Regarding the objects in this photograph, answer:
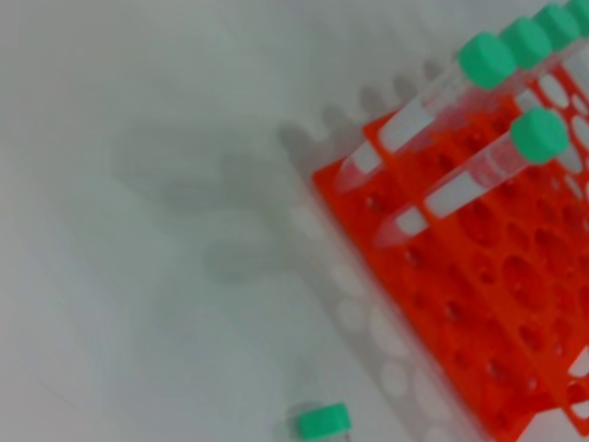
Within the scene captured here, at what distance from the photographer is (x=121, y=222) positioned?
0.264 meters

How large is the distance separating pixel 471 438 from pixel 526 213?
0.384ft

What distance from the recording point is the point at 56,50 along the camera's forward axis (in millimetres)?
283

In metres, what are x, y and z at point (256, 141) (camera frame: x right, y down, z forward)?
(-0.020, -0.042, 0.323)

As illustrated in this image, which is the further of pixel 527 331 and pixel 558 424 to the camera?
pixel 558 424

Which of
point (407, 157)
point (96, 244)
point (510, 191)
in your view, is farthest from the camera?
point (510, 191)

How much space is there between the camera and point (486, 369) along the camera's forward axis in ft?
1.061

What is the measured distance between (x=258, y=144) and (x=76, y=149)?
0.309 ft

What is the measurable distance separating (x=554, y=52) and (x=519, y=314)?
0.124 metres

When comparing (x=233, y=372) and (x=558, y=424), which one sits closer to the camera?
(x=233, y=372)

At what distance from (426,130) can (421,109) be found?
0.011 metres

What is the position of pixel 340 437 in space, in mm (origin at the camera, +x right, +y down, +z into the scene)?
(20, 93, 268)

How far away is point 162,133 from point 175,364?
0.110 m

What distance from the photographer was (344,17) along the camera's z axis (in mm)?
409

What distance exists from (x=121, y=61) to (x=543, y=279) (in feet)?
0.747

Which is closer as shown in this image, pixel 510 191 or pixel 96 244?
pixel 96 244

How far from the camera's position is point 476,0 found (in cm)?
51.6

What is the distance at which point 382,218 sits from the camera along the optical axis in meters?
0.326

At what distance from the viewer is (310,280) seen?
303 mm

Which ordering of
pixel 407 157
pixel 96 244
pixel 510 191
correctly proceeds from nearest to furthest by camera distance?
pixel 96 244, pixel 407 157, pixel 510 191

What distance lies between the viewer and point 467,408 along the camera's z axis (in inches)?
12.63

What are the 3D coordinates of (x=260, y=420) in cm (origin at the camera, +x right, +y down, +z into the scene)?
(-1.4, 8.3, 25.9)

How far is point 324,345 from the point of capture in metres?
0.292
